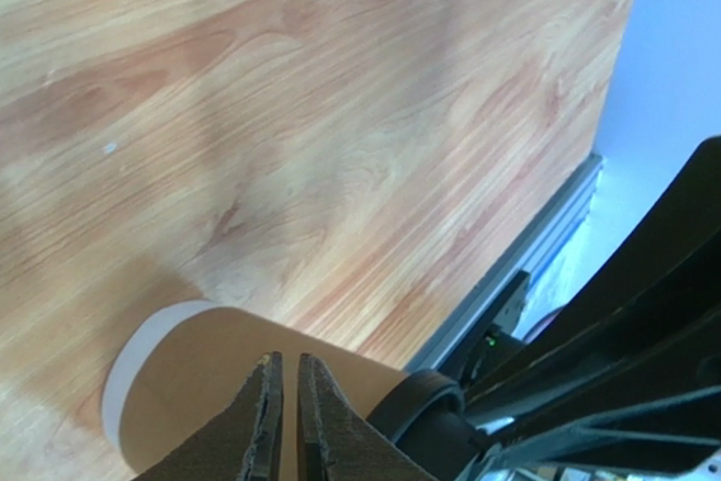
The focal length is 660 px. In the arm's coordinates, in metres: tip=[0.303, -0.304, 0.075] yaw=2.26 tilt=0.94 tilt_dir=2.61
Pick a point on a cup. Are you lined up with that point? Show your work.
Cup: at (192, 375)
Going straight down, the gripper lands at: (93, 264)
Offset right in the image ~ 0.009 m
Offset up in the image ~ -0.033 m
Image right, in the arm's axes = (cos(yaw), sin(yaw)) = (cos(2.26), sin(2.26)) = (-0.636, 0.772)
Image up, in the arm's axes = (-sin(yaw), cos(yaw)) = (-0.772, -0.636)
Move = offset right * image right + offset up * image up = 0.009 * (-0.636, 0.772) + (-0.033) * (-0.772, -0.636) = (0.020, 0.028) m
Target = tip + move = (0.303, -0.304) + (0.020, 0.028) = (0.323, -0.276) m
Length of the move = sqrt(0.020**2 + 0.028**2) = 0.034 m
Lined up (within 0.02 m)? 0.034 >= 0.02, so no
